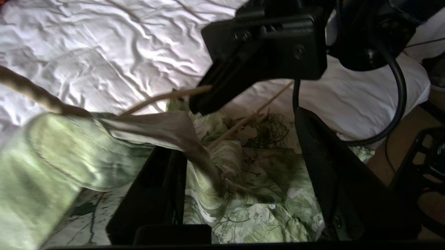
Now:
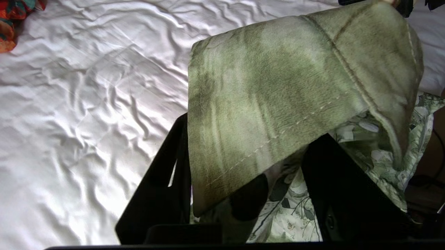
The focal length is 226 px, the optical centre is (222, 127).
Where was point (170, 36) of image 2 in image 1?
[134, 45]
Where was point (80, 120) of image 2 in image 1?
[28, 110]
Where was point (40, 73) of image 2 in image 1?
[2, 57]
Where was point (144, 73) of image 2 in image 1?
[100, 75]
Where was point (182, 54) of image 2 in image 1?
[141, 64]
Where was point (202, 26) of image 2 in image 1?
[166, 41]
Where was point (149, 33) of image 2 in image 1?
[116, 38]
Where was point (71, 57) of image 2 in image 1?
[36, 47]
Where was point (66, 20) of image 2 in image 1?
[41, 12]
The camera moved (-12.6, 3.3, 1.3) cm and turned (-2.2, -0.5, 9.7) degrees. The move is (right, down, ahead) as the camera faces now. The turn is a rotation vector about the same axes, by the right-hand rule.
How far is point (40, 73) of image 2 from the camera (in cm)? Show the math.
Same point in image 1: (2, 57)
Lens distortion: small
Corrected for the turn = (2, 57) rotated by (2.2, 0.5, -9.7) degrees = (-6, 86)
Disparity in x = -6 - 40 = -46 px
Pixels from centre = -6 - 222 = -228 px
Depth = (focal length * move right - pixels from centre * move ahead) / disparity = (226 * (-12.6) - (-228) * 1.3) / (-46) = (-2847.6 - (-296.4)) / (-46) = -2551.2 / (-46) = 55.5 cm
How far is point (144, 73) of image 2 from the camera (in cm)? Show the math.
Same point in image 1: (100, 75)
Lens distortion: small
Corrected for the turn = (100, 75) rotated by (2.2, 0.5, -9.7) degrees = (94, 87)
Disparity in x = 94 - 144 = -50 px
Pixels from centre = 94 - 222 = -128 px
Depth = (focal length * move right - pixels from centre * move ahead) / disparity = (226 * (-12.6) - (-128) * 1.3) / (-50) = (-2847.6 - (-166.4)) / (-50) = -2681.2 / (-50) = 53.6 cm
